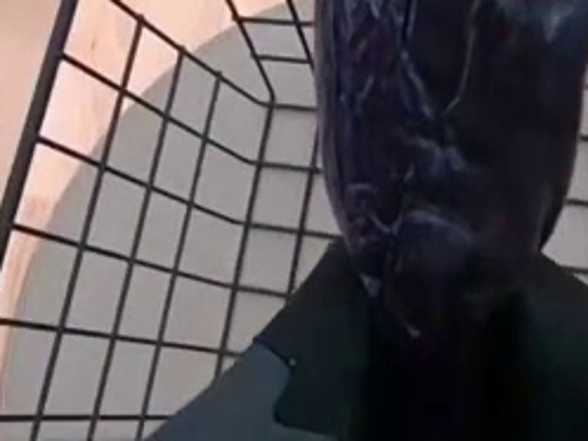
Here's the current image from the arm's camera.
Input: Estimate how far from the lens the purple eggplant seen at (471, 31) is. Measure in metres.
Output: 0.069 m
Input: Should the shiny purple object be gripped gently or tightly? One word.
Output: Gently
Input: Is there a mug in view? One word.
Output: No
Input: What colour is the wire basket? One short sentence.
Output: The wire basket is black.
